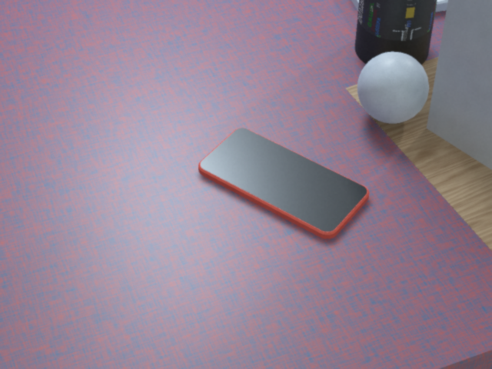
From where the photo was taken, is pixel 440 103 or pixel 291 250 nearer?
pixel 291 250

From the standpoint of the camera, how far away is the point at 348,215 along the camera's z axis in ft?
2.98

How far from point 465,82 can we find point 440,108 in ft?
0.15

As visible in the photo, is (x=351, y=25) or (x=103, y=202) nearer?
(x=103, y=202)

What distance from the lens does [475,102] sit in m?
0.93

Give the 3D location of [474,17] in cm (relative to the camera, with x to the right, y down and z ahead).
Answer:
(19.2, -14.0, 88.4)

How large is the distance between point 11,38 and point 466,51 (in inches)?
18.64

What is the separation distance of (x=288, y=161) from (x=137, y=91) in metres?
0.18

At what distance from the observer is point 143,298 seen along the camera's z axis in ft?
2.80

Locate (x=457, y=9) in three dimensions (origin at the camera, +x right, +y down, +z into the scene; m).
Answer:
(0.179, -0.148, 0.895)

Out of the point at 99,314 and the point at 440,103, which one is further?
the point at 440,103

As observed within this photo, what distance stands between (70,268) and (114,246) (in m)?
0.04

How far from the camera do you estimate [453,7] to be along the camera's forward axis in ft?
2.94

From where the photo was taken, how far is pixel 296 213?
910 millimetres

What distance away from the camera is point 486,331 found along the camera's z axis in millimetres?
832

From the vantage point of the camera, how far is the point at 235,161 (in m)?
0.95

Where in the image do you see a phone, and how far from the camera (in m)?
[284, 182], 0.937 m

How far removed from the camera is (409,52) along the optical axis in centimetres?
104.4
